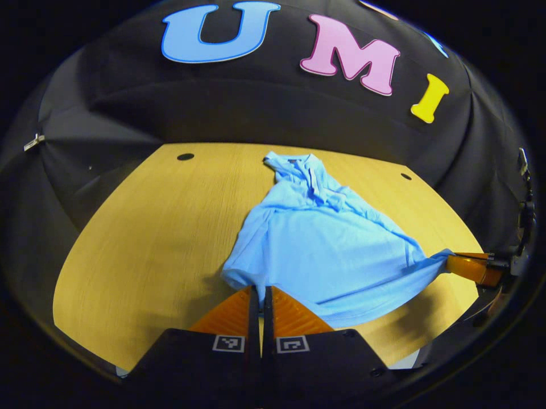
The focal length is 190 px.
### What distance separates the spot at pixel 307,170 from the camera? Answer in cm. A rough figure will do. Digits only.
43

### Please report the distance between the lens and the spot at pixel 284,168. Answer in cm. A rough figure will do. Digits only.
44

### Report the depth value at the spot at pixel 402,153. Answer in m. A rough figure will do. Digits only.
0.66

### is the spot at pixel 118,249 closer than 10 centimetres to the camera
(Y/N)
N

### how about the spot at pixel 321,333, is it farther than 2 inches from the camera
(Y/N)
Y

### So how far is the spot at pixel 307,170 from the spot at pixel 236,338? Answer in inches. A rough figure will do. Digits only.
16

